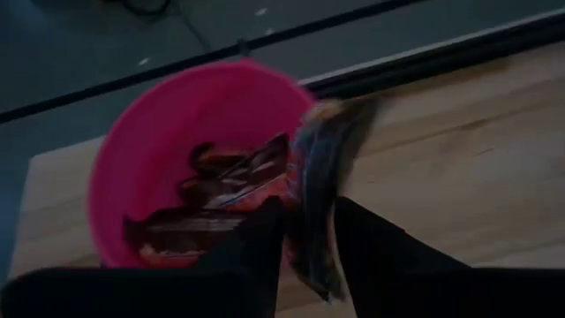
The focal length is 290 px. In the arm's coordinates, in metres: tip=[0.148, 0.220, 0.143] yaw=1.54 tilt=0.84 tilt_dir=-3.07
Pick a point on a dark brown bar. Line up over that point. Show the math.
Dark brown bar: at (320, 177)
Going straight down, the gripper lands at: (311, 211)
Error right in the picture ≈ 0.004 m
Error up in the picture ≈ 0.009 m
Picture right, in the arm's axes = (cos(yaw), sin(yaw)) = (cos(1.54), sin(1.54)) = (0.031, 1.000)
Picture up, in the arm's axes = (-sin(yaw), cos(yaw)) = (-1.000, 0.031)
Move = error right × picture right + error up × picture up = 0.004 × (0.031, 1.000) + 0.009 × (-1.000, 0.031) = (-0.009, 0.004) m
Target = tip + move = (0.148, 0.220) + (-0.009, 0.004) = (0.139, 0.224) m
Distance to move = √((-0.009)² + 0.004²) = 0.010 m
Lined up before moving (within 0.02 m)? 0.010 < 0.02, so yes
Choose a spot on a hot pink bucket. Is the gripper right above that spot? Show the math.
Hot pink bucket: at (168, 151)
Going straight down, the gripper lands at: (311, 211)
Error right in the picture ≈ -0.110 m
Error up in the picture ≈ 0.075 m
Picture right, in the arm's axes = (cos(yaw), sin(yaw)) = (cos(1.54), sin(1.54)) = (0.031, 1.000)
Picture up, in the arm's axes = (-sin(yaw), cos(yaw)) = (-1.000, 0.031)
Move = error right × picture right + error up × picture up = -0.110 × (0.031, 1.000) + 0.075 × (-1.000, 0.031) = (-0.078, -0.108) m
Target = tip + move = (0.148, 0.220) + (-0.078, -0.108) = (0.070, 0.112) m
Distance to move = √((-0.078)² + (-0.108)²) = 0.133 m
Lined up (within 0.02 m)? 0.133 ≥ 0.02, so no
